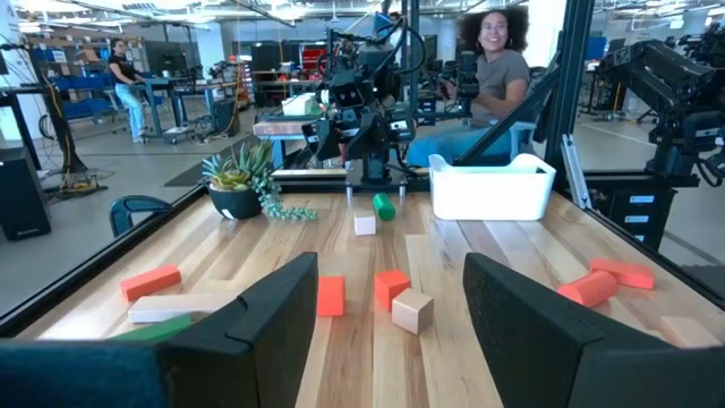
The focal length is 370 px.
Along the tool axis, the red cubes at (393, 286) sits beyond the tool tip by 0.240 m.
